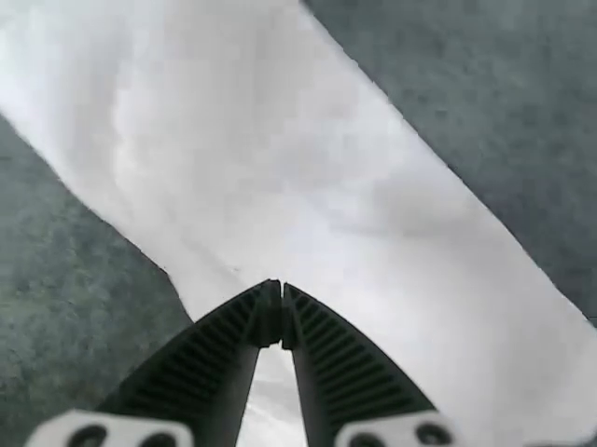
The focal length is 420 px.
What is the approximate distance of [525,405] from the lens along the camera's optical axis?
231mm

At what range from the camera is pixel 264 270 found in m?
0.213

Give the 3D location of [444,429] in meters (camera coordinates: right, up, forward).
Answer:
(0.024, -0.037, 0.075)

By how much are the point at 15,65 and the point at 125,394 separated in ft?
0.590

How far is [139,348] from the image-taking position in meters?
0.218

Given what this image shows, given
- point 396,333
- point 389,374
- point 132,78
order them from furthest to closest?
1. point 396,333
2. point 132,78
3. point 389,374

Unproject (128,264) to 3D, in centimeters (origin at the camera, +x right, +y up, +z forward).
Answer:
(-8.9, -2.0, 21.0)

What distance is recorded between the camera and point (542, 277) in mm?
219

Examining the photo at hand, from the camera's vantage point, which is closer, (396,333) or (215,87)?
(215,87)

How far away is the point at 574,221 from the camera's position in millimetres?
214

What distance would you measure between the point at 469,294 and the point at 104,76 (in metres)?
0.207

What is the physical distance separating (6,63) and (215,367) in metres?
0.184

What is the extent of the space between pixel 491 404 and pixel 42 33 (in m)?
0.290

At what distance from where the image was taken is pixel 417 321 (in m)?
0.221

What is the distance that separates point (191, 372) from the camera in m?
0.091

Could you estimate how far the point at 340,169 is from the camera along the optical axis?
20.5 centimetres

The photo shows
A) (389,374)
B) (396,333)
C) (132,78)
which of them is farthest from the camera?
(396,333)

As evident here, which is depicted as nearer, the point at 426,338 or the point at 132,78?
the point at 132,78

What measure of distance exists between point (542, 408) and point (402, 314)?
3.84 inches

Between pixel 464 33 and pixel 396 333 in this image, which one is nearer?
pixel 464 33

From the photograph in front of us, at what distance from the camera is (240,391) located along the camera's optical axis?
103 mm

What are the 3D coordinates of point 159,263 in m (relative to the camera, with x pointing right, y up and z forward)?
(-0.074, -0.019, 0.210)

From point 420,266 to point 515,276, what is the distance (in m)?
0.050
